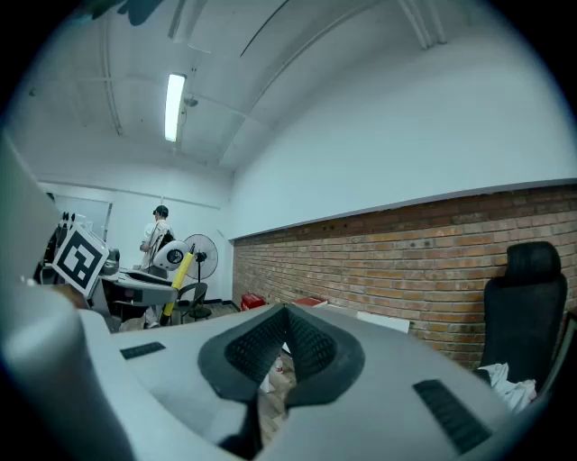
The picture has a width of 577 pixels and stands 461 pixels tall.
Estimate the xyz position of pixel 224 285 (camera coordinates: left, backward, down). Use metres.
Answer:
(1.304, -2.525, 1.092)

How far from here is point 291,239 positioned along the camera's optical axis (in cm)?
140.4

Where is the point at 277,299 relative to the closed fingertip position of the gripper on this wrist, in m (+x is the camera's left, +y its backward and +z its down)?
(0.125, -1.337, 0.704)

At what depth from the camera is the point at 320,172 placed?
1023 mm

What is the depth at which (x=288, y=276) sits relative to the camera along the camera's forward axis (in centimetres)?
135.2

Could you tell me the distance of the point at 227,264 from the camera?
8.544ft

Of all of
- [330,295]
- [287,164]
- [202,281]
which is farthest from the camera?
[202,281]

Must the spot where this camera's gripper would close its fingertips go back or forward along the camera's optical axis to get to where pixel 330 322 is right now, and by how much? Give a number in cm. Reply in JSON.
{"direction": "back", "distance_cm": 2.9}

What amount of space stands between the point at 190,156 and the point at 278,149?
2.21 metres

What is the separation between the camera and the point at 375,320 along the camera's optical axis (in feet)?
2.07

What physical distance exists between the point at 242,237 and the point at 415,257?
211.5 cm

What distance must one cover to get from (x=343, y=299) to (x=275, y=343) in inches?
38.59

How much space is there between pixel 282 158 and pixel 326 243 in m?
1.09

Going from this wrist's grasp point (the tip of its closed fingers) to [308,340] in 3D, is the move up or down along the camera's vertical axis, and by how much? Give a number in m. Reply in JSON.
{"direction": "down", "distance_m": 0.020}

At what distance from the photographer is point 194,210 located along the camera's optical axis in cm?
236.9

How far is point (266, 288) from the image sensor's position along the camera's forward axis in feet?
5.33

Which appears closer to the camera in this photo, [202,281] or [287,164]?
[287,164]

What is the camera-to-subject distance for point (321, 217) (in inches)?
38.51

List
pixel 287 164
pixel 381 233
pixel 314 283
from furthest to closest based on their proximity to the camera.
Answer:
1. pixel 287 164
2. pixel 314 283
3. pixel 381 233

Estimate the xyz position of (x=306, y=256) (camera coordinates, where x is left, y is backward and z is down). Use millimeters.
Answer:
(-156, -1224, 217)

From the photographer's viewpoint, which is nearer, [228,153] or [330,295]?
[330,295]

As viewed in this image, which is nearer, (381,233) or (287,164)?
(381,233)

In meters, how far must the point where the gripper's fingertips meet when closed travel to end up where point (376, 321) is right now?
0.86

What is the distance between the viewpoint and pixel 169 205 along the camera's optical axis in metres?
2.07

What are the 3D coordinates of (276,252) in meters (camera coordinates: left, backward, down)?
(0.147, -1.566, 0.235)

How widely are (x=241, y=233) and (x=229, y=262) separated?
91.6 cm

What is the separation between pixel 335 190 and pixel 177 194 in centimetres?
286.1
